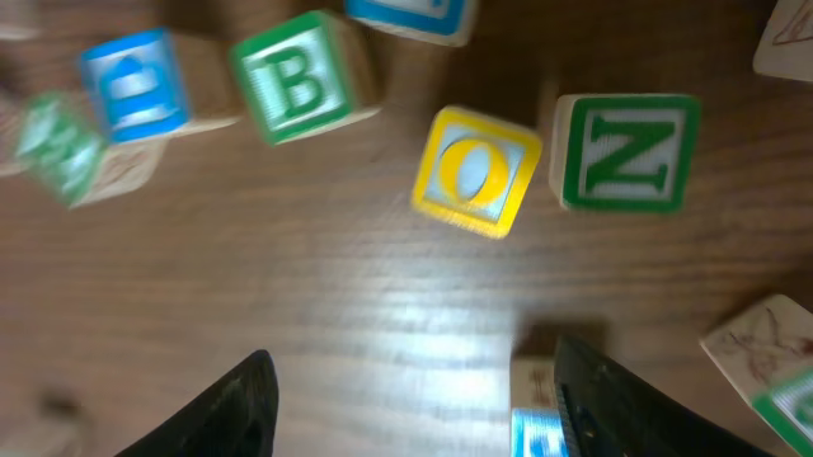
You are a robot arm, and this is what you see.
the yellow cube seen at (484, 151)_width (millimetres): 29
